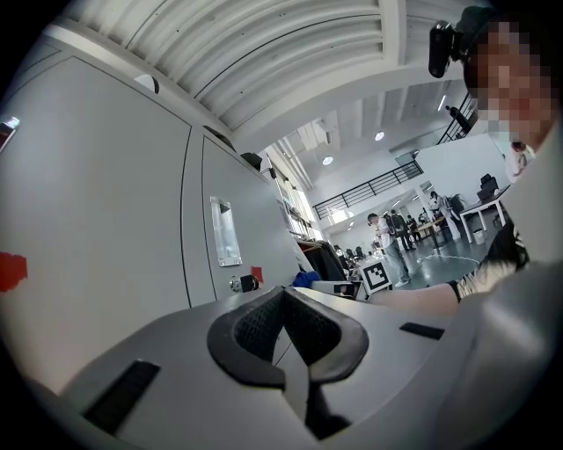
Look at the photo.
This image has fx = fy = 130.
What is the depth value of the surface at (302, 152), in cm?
471.1 cm
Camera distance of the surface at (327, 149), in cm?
493.9 cm
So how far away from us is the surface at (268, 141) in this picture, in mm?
1134 mm
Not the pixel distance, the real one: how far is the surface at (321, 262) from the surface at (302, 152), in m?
4.773 m
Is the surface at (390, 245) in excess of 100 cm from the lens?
yes
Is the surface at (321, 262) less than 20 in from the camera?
no
